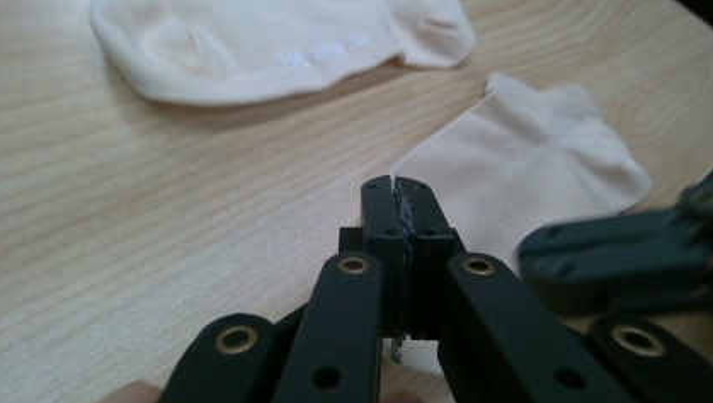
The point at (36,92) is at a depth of 4.7 inches.
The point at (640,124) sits 8.9 inches from the camera.
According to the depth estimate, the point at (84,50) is 5.2 inches from the camera.
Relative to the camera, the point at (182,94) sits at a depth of 5.3 inches.
